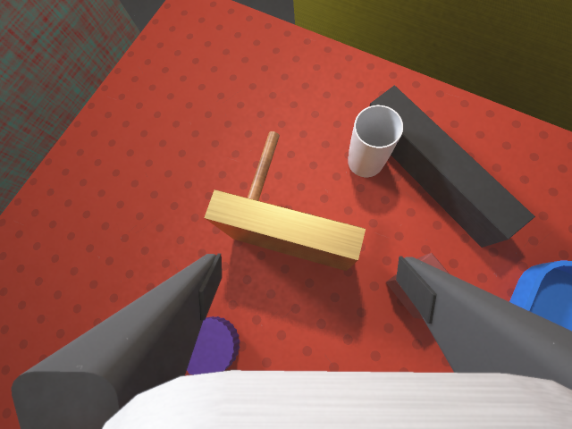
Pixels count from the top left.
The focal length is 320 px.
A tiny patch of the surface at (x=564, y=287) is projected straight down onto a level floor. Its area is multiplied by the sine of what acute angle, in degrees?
90
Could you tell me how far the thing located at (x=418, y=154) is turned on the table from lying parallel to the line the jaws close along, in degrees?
52
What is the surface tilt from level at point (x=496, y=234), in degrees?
89
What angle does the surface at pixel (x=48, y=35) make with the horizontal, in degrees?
90
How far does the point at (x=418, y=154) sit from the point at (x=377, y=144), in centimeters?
5.2
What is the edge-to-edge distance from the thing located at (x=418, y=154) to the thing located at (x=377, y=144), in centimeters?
0.4
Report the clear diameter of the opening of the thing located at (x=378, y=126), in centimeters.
3.9
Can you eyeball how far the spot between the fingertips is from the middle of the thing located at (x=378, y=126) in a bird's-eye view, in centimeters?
14.2
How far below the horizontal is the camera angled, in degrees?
74
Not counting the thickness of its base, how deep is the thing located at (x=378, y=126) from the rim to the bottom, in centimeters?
6.6
